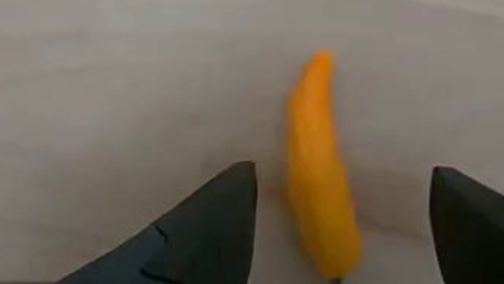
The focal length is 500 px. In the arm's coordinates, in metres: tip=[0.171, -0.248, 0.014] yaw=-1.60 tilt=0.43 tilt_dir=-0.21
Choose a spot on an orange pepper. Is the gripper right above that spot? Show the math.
Orange pepper: pixel (322, 172)
Where the gripper would land: (343, 179)
Gap right in the picture ~ -0.005 m
Gap up in the picture ~ 0.002 m
Picture right, in the arm's axes = (cos(yaw), sin(yaw)) = (cos(-1.60), sin(-1.60)) = (-0.029, -1.000)
Picture up, in the arm's axes = (-sin(yaw), cos(yaw)) = (1.000, -0.029)
Move = gap right * picture right + gap up * picture up = -0.005 * (-0.029, -1.000) + 0.002 * (1.000, -0.029) = (0.002, 0.005) m
Goal = tip + move = (0.171, -0.248) + (0.002, 0.005) = (0.173, -0.243) m
Distance to move = sqrt(0.002**2 + 0.005**2) = 0.005 m
Lined up (within 0.02 m)? 0.005 < 0.02, so yes
